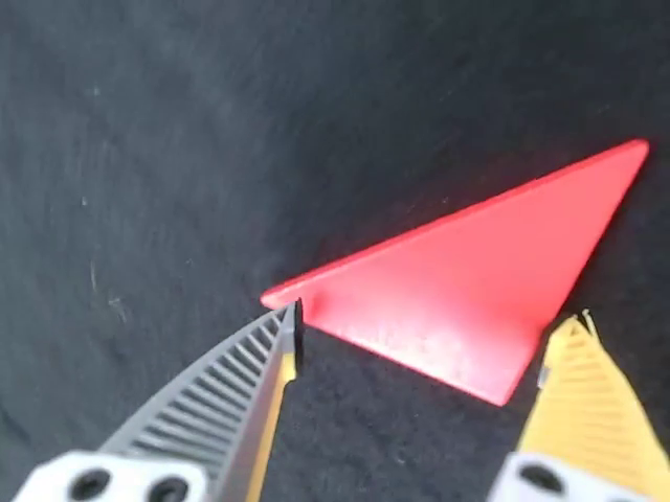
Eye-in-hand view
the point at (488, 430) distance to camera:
13.9 cm.
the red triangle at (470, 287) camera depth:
12.3 cm.
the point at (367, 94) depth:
12.3 cm.
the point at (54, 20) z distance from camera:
13.5 cm.
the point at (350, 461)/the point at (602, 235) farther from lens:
The point at (350, 461).
